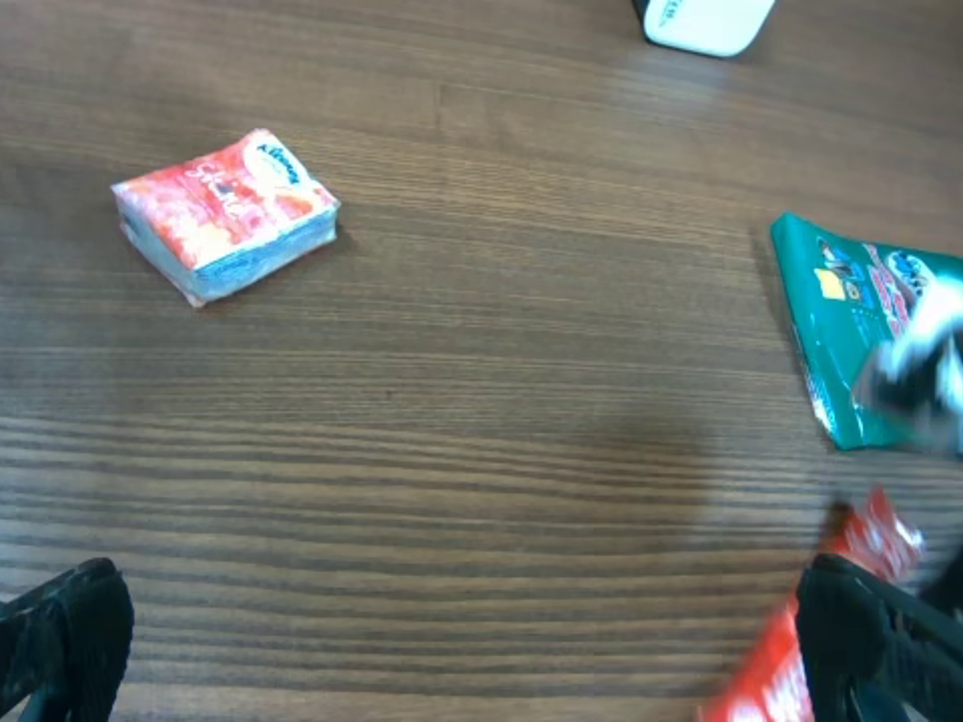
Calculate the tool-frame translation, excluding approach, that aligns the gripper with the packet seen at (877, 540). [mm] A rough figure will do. right by 177 and down by 119
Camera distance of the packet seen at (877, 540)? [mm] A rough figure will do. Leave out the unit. 278
